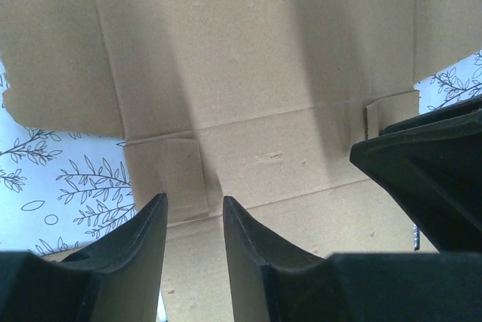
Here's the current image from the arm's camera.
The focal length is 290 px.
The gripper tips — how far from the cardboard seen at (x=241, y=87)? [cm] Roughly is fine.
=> Approximately 6 centimetres
